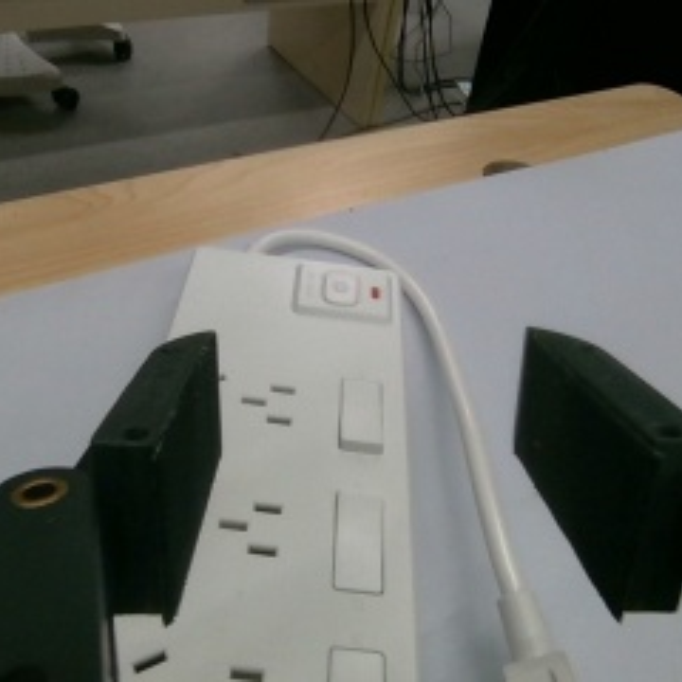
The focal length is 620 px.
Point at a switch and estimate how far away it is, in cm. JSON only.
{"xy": [359, 507], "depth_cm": 18.0}
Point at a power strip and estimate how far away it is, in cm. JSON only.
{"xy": [296, 612], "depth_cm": 15.8}
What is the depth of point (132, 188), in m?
0.356
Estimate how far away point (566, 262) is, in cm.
31.4
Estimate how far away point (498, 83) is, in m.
1.242
